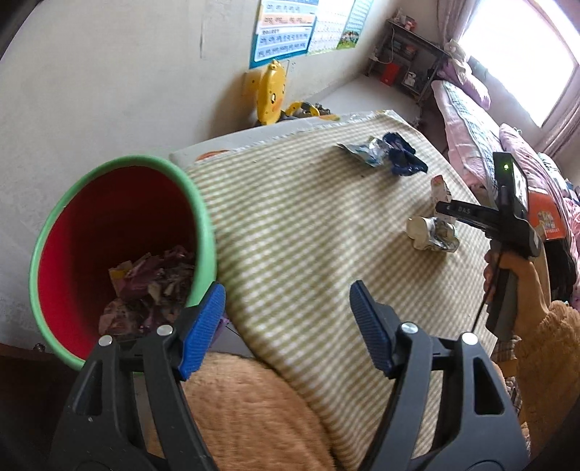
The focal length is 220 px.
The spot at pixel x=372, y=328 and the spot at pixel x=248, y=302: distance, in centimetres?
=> around 14.0cm
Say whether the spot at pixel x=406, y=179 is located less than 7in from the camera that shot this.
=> no
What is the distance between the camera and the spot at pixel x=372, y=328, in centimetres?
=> around 7.8cm
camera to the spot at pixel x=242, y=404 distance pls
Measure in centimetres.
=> around 11.9cm
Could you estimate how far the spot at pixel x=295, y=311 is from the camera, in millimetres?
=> around 201mm
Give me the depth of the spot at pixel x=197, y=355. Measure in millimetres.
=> around 72mm
